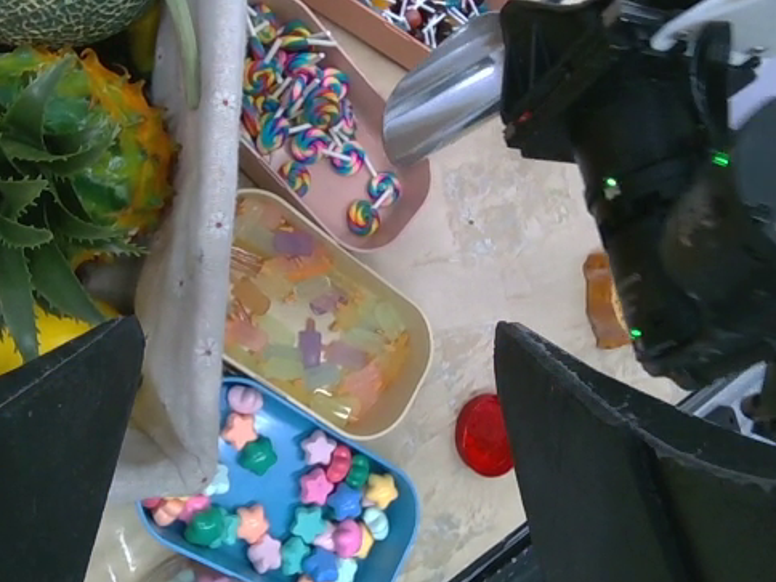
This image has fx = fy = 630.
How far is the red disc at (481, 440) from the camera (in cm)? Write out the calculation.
True span ≈ 6.3 cm
Opposite edges: (471, 399), (491, 477)
Span in the image = √((491 - 471)² + (477 - 399)²) = 81 px
Distance = focal length × true span / span in the image = 630 × 6.3 / 81 = 49.0 cm
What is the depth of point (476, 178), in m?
0.522
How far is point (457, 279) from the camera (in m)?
0.505
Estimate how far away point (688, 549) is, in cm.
6.6
